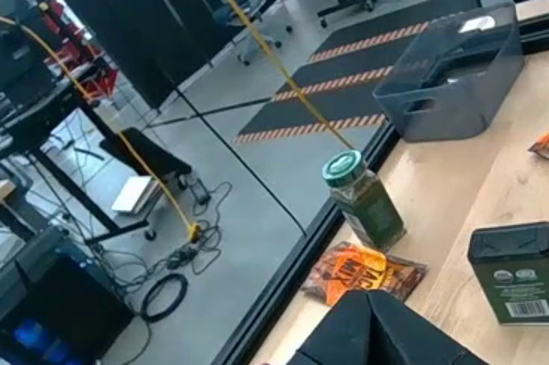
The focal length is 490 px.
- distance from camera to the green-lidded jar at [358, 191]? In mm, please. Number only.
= 485
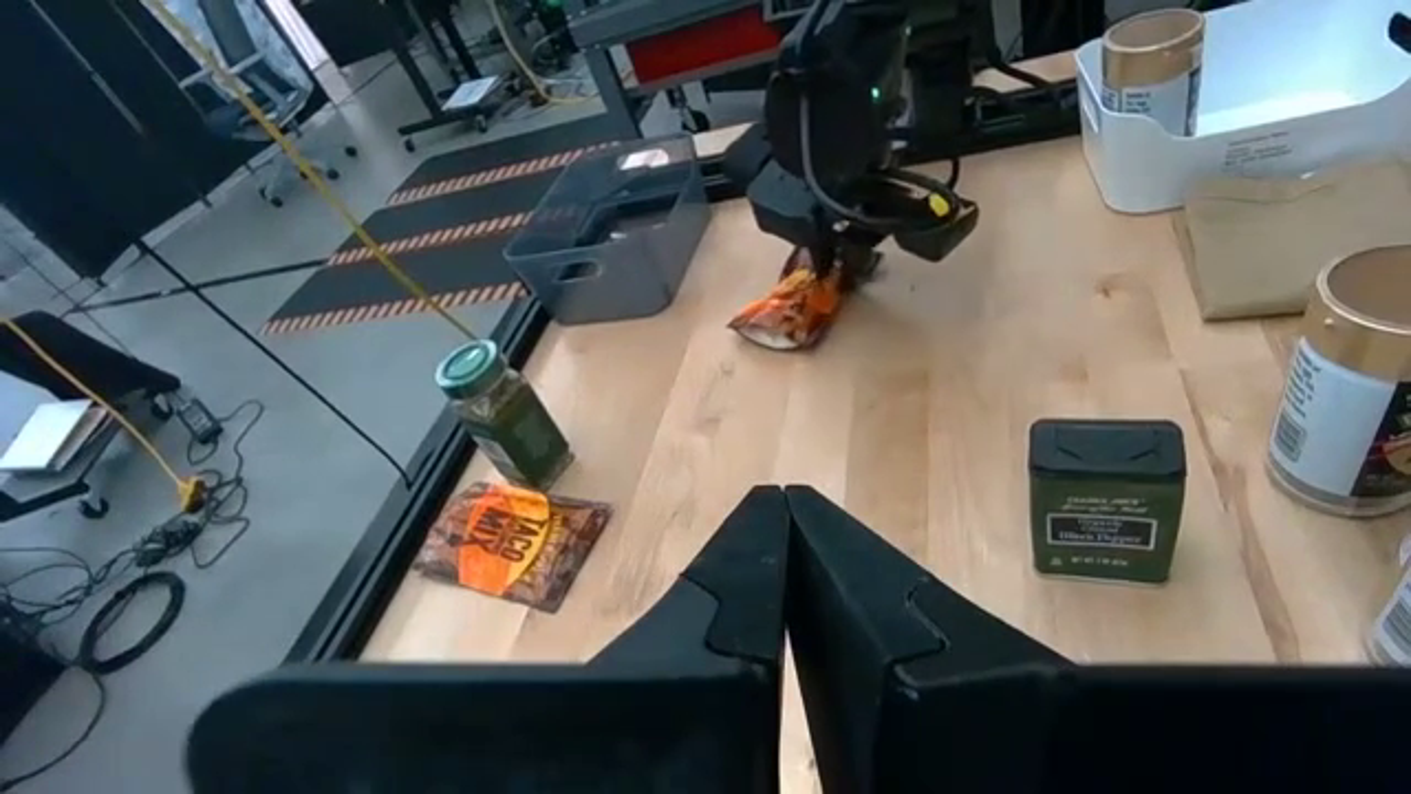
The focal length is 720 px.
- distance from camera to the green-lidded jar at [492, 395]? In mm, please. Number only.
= 461
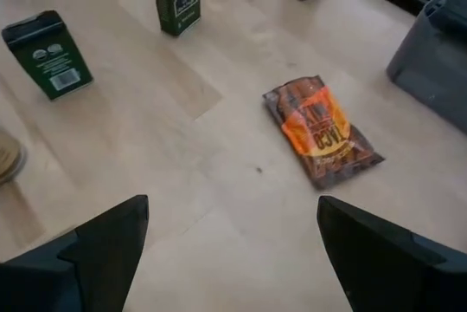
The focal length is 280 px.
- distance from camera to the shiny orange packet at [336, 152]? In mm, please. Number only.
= 290
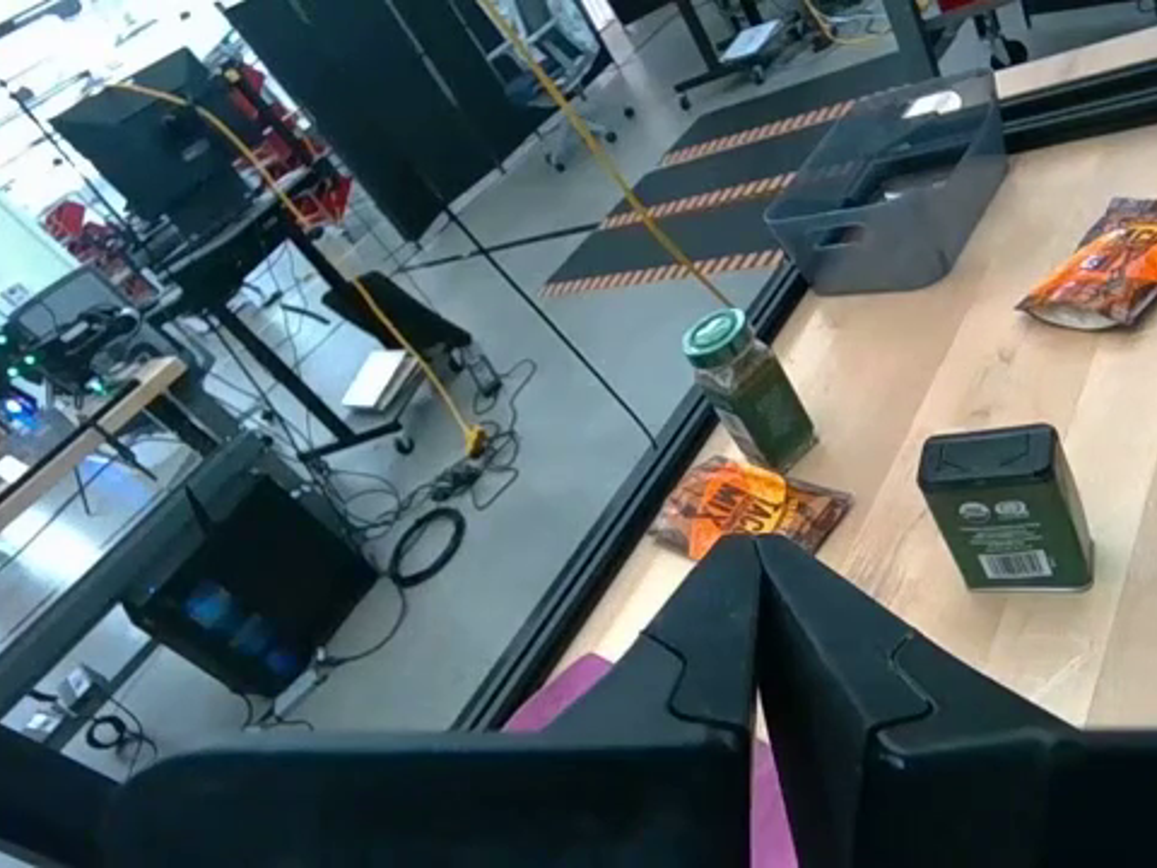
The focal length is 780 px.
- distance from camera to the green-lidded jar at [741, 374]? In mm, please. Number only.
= 485
